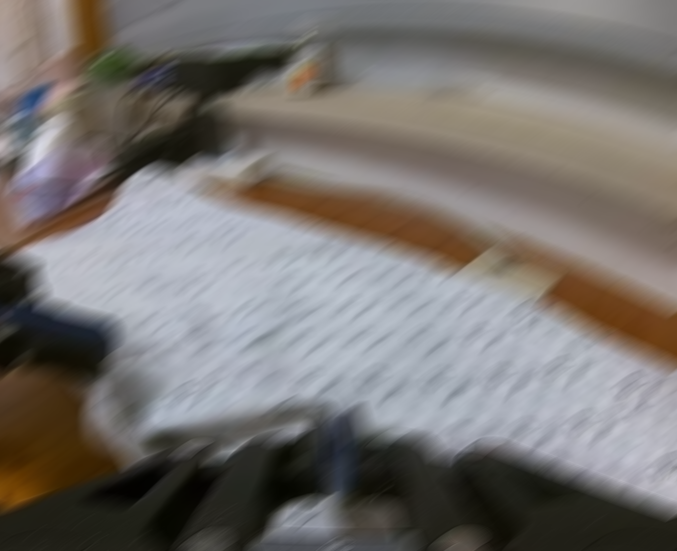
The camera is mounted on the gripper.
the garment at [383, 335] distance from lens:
25.1 cm
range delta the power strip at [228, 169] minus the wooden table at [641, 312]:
23.4 cm
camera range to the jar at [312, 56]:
42.5 cm
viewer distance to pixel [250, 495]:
6.8 cm
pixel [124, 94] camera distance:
64.1 cm
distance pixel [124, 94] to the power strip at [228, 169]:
33.2 cm
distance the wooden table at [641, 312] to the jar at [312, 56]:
40.0 cm
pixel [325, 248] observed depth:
32.4 cm
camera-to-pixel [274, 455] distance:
9.0 cm
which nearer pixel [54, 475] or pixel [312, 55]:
Pixel [54, 475]
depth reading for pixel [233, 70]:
50.8 cm
